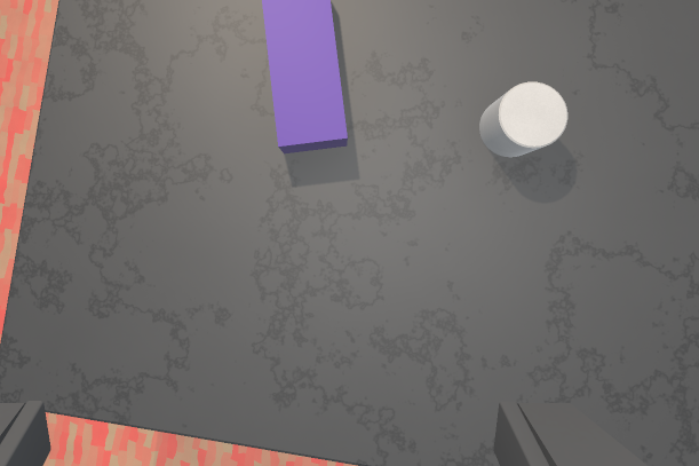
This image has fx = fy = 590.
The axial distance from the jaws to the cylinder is 233 millimeters.
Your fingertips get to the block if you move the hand 9 millimeters to the right, 15 millimeters up and 265 millimeters forward.
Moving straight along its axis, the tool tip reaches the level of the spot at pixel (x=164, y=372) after 231 millimeters.
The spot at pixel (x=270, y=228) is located 275 millimeters from the end effector's fingertips.
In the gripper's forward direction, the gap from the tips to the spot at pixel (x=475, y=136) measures 274 millimeters.
